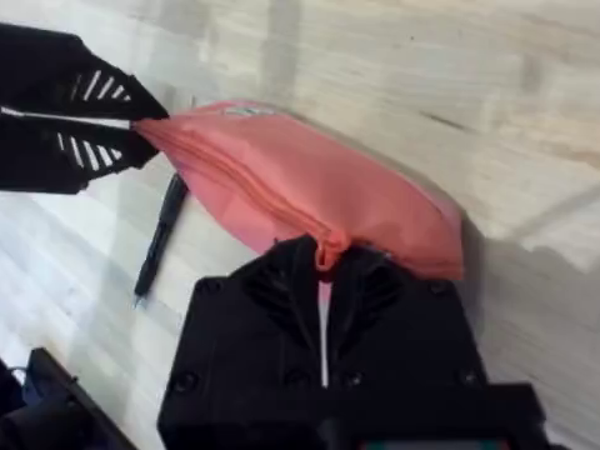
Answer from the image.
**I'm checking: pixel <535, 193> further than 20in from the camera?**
No

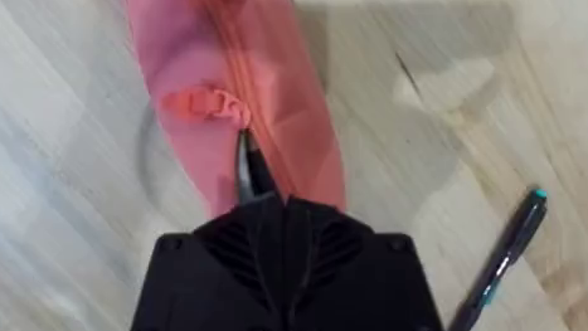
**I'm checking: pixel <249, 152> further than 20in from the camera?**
No

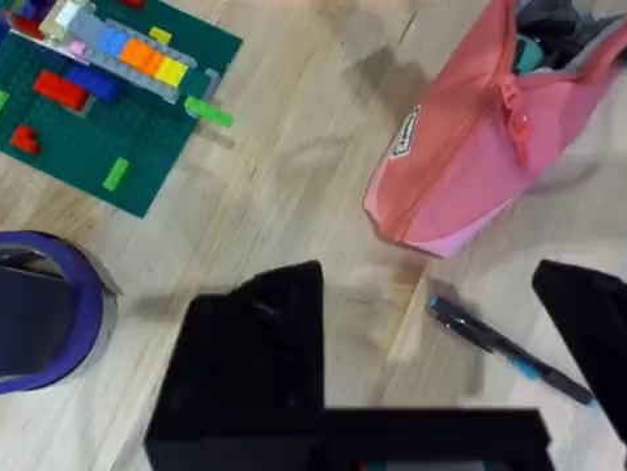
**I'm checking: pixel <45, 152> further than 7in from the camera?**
Yes

